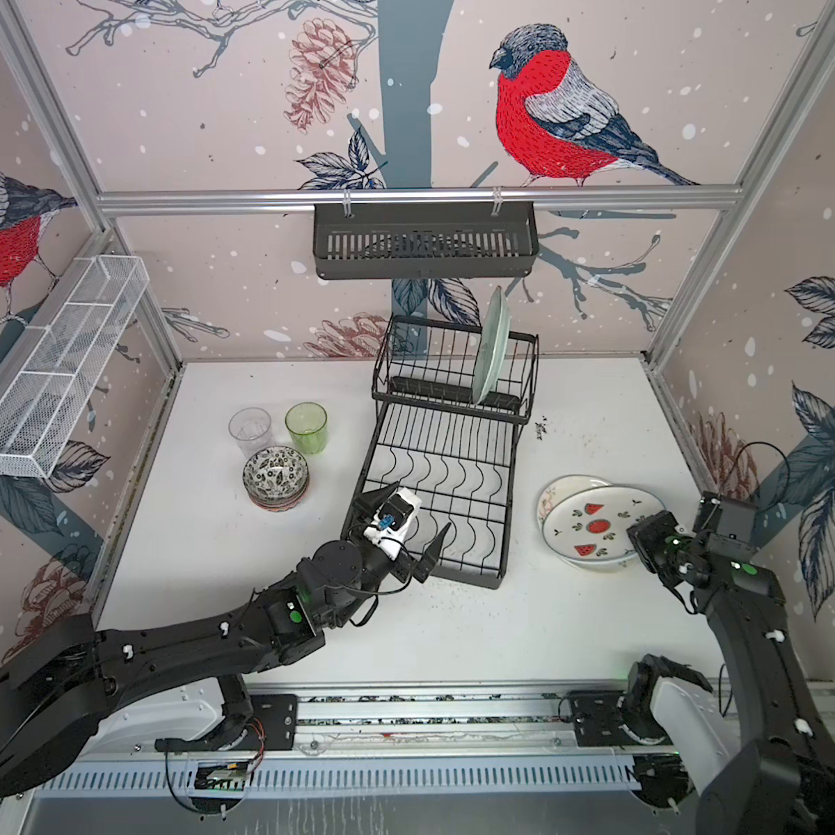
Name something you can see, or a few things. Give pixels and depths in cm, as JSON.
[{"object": "pink floral bowl", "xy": [271, 472], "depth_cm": 97.4}, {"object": "green glass tumbler", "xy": [308, 432], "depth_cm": 99.0}, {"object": "clear plastic cup", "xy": [252, 428], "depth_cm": 106.7}, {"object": "aluminium base rail", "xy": [291, 742], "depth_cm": 72.9}]
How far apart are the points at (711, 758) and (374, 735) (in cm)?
43.6
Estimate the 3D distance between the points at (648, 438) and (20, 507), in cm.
116.9
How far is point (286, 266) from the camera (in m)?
1.088
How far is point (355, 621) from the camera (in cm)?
66.7
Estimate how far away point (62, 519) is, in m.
0.873
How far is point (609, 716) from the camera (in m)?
0.744
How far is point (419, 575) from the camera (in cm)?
69.3
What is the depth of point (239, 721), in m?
0.649
